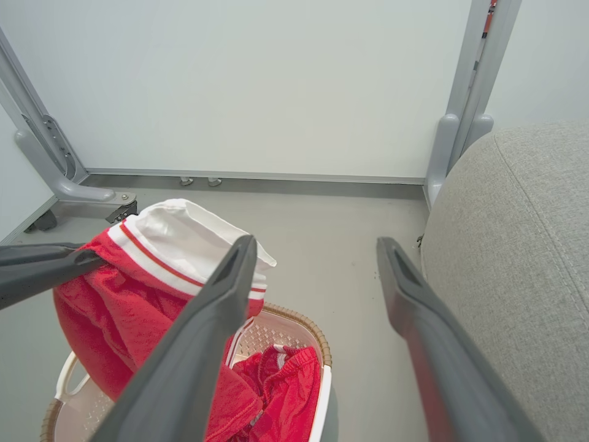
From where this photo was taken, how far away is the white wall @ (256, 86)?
62.8 centimetres
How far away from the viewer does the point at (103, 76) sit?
66.7 centimetres
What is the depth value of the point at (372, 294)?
56.8 centimetres
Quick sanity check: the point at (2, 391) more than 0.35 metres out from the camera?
yep
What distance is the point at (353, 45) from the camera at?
54.7 centimetres
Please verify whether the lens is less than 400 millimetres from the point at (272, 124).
nope
